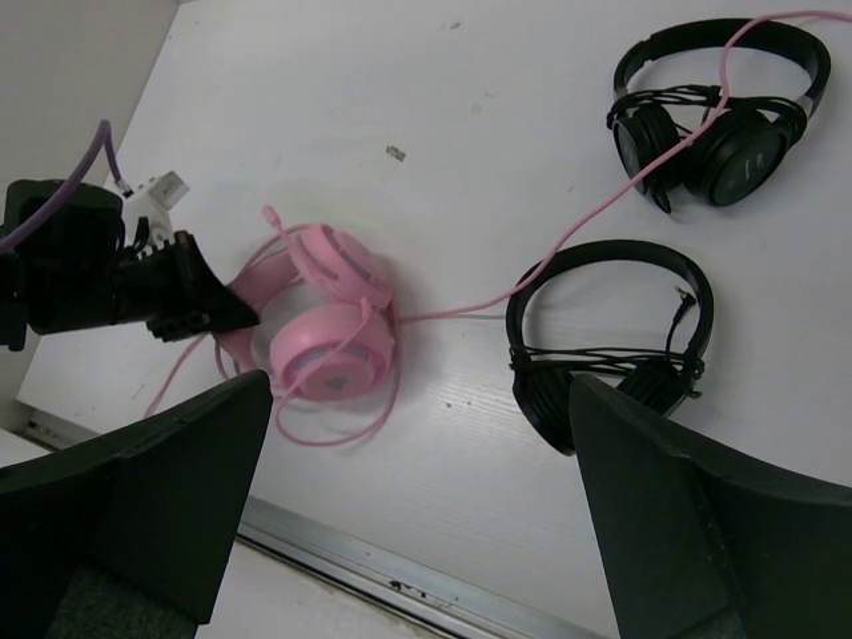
If the padded headband at (786, 40) were nudged toward the picture's centre line, which way would it travel, left or right?
[1] left
[2] right
1
Suppose the picture is rotated 180 degrees. Which side of the gripper would the earcup at (344, 376) then be on, left or right?
[1] left
[2] right
2
If the robot's rightward approach in the camera view was meant to end in line with the earcup at (344, 376), which error did it make, overshot or stopped short?
[1] stopped short
[2] overshot
2
